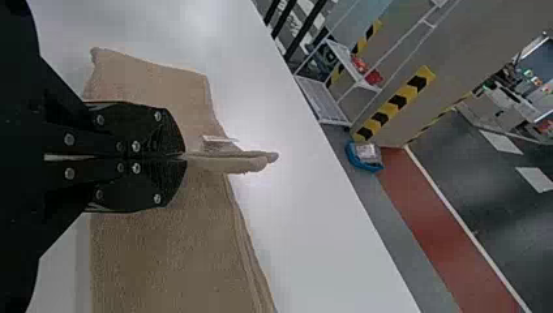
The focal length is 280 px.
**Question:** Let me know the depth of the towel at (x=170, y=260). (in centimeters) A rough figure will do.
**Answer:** roughly 29 centimeters

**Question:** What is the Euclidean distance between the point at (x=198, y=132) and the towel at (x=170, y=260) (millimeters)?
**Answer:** roughly 200 millimeters

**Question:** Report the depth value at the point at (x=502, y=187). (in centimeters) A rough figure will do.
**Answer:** roughly 417 centimeters

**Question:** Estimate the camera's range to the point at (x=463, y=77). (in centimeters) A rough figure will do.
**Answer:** roughly 223 centimeters

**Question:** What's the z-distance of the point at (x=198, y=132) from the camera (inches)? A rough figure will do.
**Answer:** roughly 17 inches

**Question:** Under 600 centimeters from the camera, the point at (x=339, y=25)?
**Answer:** yes

